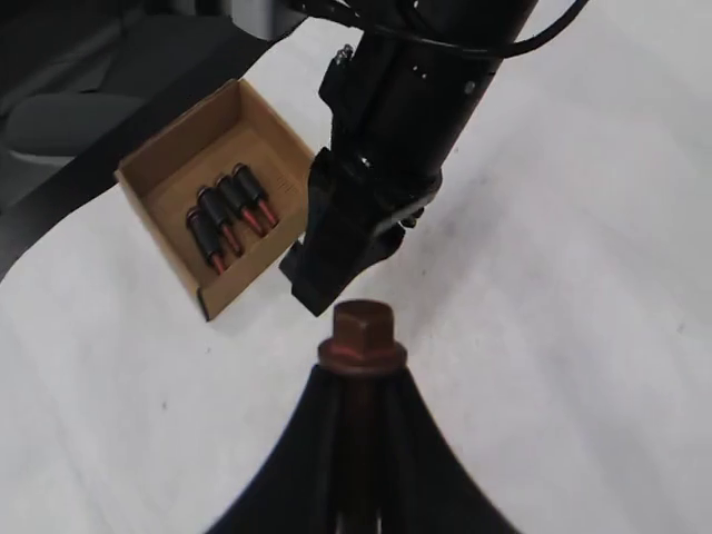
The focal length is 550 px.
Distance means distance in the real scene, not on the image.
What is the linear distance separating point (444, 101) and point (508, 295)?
0.790 feet

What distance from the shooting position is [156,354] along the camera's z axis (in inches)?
16.30

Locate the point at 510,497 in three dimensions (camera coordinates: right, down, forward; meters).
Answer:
(0.097, 0.161, 0.351)

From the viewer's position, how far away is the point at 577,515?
1.128 ft

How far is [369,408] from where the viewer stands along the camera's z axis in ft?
0.329

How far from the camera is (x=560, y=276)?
0.441 metres

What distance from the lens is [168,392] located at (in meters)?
0.397

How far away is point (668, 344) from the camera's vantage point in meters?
0.406

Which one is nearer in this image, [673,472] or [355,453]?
[355,453]

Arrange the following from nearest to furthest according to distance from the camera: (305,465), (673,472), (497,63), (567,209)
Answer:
(305,465)
(497,63)
(673,472)
(567,209)

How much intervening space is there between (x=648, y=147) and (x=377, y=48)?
38.6cm

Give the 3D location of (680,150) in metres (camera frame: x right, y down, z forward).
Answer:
(0.298, -0.086, 0.511)

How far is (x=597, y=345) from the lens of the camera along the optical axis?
16.00 inches

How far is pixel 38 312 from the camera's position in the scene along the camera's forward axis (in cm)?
44.1

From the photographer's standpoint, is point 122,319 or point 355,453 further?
point 122,319

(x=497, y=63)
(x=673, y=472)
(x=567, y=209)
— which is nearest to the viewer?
(x=497, y=63)

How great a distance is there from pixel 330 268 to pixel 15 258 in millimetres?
321

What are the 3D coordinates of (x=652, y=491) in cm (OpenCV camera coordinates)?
(18.7, 15.6, 35.0)

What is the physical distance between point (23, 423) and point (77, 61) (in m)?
1.416

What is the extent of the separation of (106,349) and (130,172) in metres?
0.150

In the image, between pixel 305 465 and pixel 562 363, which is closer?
pixel 305 465

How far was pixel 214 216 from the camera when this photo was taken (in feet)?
1.496

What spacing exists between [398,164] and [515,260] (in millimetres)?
233
